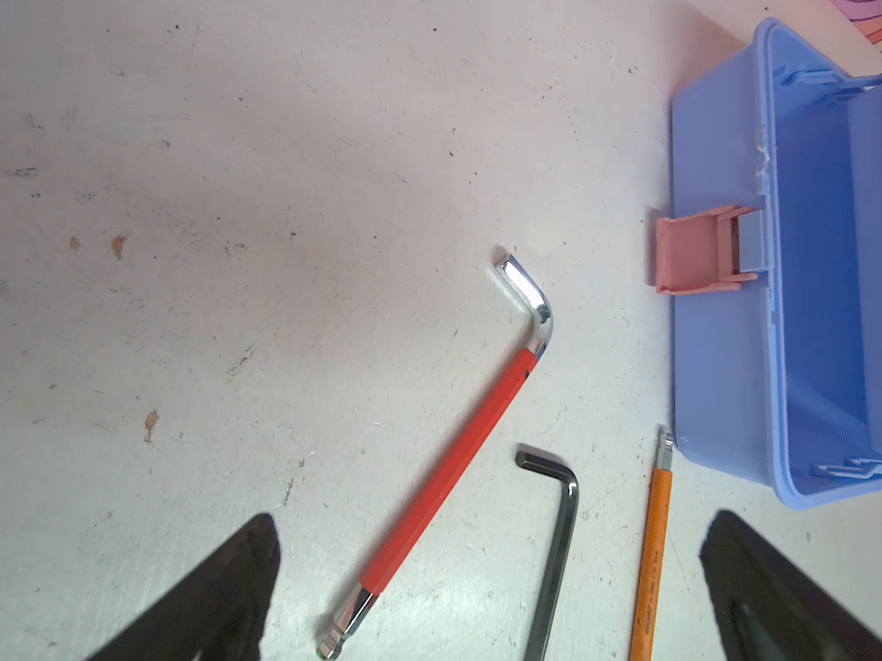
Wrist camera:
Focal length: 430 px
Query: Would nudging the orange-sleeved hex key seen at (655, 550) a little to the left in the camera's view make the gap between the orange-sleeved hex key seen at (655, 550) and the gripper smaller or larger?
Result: Smaller
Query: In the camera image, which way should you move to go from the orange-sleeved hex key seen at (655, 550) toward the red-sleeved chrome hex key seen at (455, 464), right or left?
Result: Left
